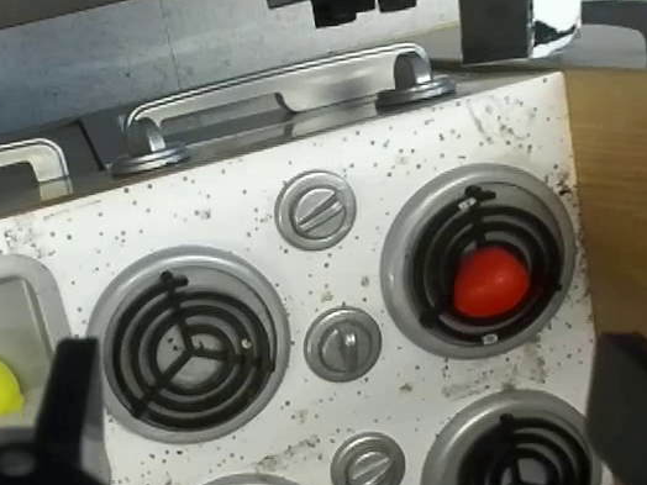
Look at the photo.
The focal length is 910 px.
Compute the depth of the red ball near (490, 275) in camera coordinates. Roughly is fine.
The red ball near (490, 275) appears at a camera distance of 0.60 m.
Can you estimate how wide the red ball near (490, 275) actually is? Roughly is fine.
Edge to edge, the red ball near (490, 275) spans 0.05 m.
